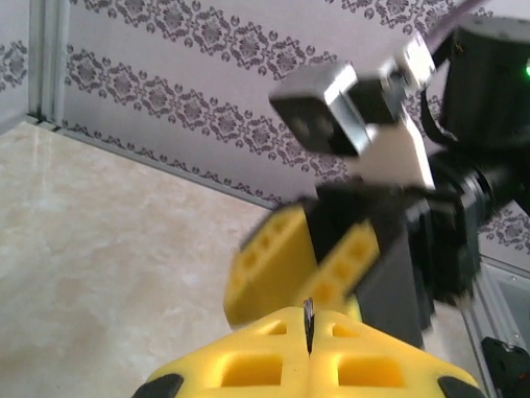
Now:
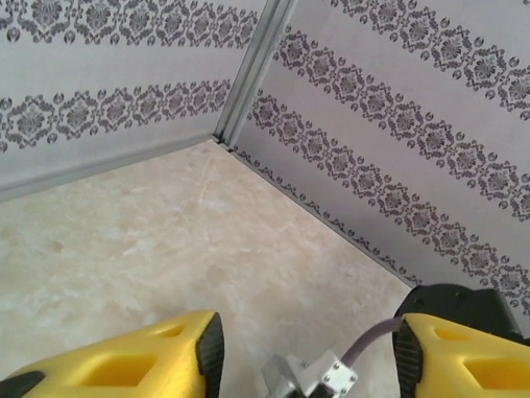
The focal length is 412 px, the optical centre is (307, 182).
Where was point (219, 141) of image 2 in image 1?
[38, 120]
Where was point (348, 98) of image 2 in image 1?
[179, 34]
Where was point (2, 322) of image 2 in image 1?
out of view
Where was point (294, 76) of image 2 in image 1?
[106, 20]
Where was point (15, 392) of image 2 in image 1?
on the gripper
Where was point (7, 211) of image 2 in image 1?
out of view
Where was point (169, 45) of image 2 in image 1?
out of view
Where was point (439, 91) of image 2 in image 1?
[276, 4]
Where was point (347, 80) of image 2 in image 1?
[171, 12]
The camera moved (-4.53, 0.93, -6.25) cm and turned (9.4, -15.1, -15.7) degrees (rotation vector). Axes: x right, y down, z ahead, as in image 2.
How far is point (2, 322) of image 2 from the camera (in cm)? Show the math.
In image 1: out of view, so can't triangulate
Estimated depth ~ 35.1 cm
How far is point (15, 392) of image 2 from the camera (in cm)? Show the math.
In image 1: it moves with the camera, so can't triangulate
Estimated depth ~ 6.0 cm
